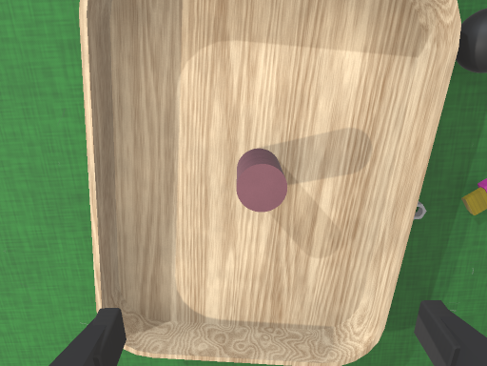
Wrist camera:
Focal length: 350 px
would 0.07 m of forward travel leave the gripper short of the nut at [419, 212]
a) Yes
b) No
a
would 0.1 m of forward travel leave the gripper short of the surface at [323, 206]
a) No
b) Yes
b
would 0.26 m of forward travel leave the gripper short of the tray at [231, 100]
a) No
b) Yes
a
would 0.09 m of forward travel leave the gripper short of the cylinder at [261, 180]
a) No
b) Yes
b
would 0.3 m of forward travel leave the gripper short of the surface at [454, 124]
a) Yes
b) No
b
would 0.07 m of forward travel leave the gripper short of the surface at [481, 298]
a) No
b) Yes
b
